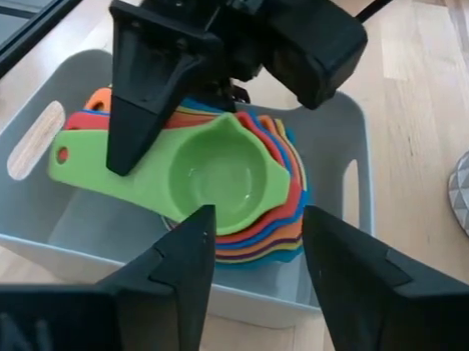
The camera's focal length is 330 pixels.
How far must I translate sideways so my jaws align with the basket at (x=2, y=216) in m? 0.139 to the left
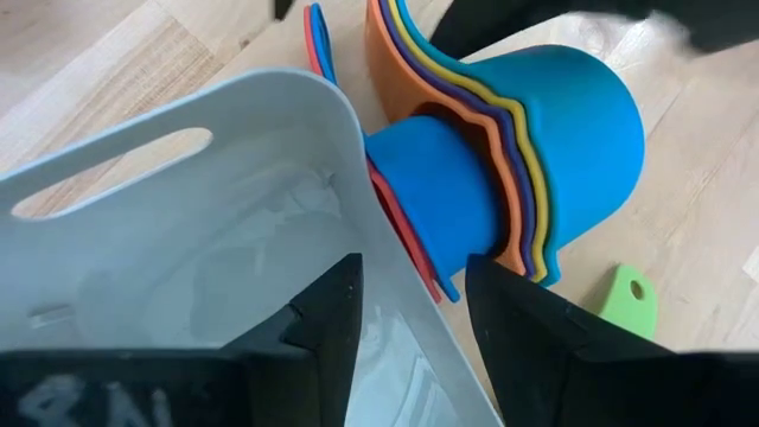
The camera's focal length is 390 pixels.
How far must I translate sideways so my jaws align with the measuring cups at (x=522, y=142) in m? 0.031 to the right
